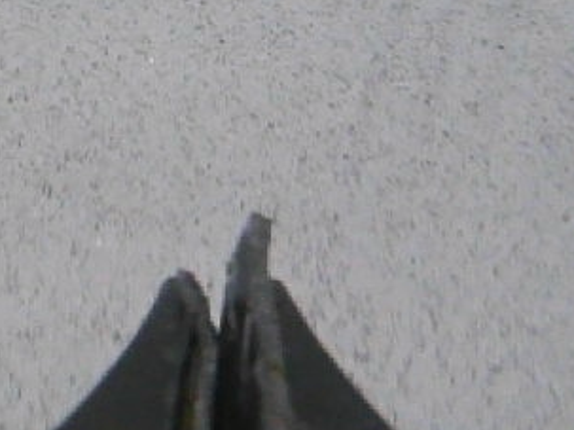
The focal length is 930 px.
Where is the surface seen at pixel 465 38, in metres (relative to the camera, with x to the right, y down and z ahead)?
(0.090, -0.089, 0.470)

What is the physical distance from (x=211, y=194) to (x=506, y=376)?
0.14 metres

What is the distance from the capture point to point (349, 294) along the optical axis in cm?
36.3

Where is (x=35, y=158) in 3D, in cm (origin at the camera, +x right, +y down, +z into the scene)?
(-11.1, -2.5, 40.3)

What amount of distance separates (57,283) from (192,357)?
0.27m

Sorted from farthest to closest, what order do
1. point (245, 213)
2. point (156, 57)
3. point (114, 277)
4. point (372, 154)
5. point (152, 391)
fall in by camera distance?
point (156, 57) > point (372, 154) > point (245, 213) > point (114, 277) > point (152, 391)

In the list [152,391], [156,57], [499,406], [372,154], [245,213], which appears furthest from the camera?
[156,57]

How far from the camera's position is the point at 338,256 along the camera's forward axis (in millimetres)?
374

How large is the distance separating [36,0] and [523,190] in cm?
26.4

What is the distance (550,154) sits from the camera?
41.7cm

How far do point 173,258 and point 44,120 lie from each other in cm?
10.2

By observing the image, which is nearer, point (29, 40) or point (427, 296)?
point (427, 296)

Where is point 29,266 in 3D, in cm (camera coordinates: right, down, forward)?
(-10.2, 2.0, 36.5)

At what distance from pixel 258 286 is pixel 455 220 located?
0.933 feet

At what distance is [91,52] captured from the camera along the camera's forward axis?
0.45m

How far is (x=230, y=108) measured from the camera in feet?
1.41

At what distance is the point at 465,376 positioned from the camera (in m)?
0.34

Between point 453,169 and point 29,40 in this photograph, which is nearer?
point 453,169

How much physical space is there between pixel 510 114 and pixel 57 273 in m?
0.22

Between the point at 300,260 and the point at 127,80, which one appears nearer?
the point at 300,260

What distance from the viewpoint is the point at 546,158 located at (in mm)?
415

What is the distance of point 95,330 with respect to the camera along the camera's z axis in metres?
0.35

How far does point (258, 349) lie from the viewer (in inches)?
3.91
